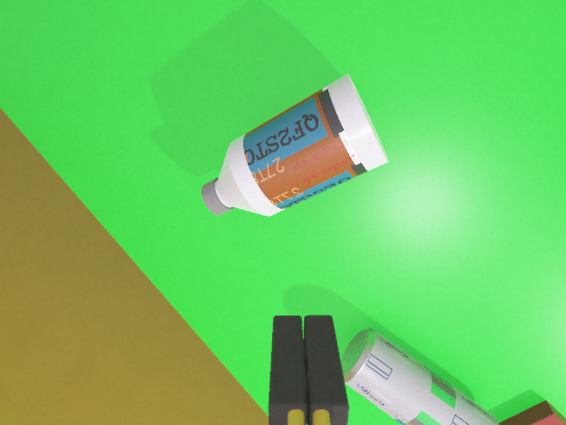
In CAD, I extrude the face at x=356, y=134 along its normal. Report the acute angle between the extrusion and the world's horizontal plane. 81°
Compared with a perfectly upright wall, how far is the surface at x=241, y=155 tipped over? 56°
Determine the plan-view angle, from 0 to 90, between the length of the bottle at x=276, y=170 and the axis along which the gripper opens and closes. 27°
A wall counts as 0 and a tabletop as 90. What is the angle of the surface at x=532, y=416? 1°
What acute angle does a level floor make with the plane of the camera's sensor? 23°
